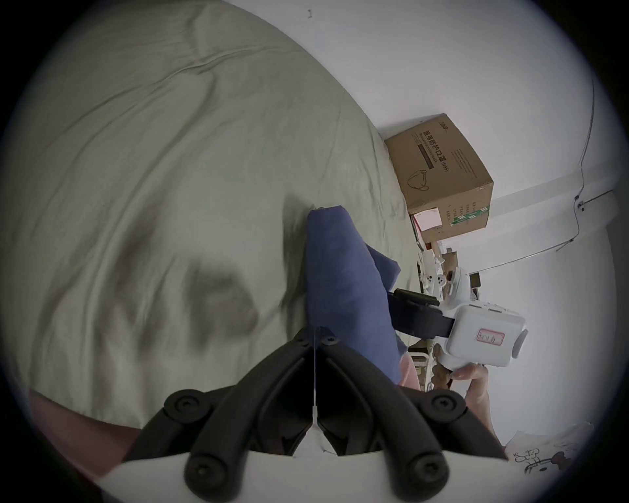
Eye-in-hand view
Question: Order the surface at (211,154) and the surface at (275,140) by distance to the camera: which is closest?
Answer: the surface at (211,154)

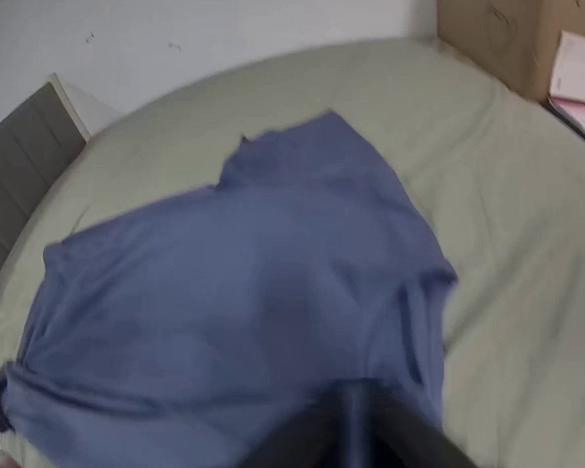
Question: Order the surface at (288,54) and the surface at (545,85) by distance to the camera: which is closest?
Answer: the surface at (545,85)

